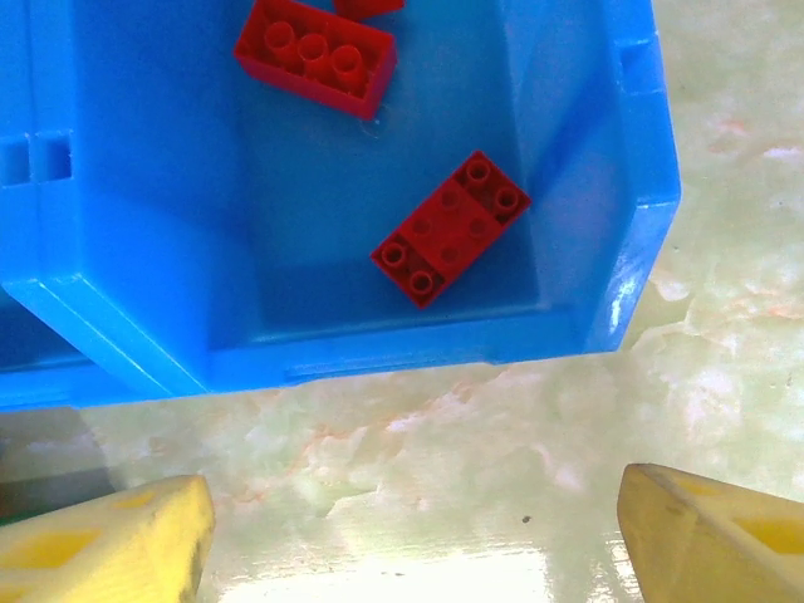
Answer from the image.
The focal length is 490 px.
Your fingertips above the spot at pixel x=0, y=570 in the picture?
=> Yes.
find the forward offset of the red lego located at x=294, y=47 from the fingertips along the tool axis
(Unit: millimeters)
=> Estimated 171 mm.
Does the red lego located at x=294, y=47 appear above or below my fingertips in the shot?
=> In the shot, the red lego located at x=294, y=47 is above the fingertips.
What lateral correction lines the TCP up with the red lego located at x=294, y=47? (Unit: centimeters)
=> Maybe 5.1 cm to the left.
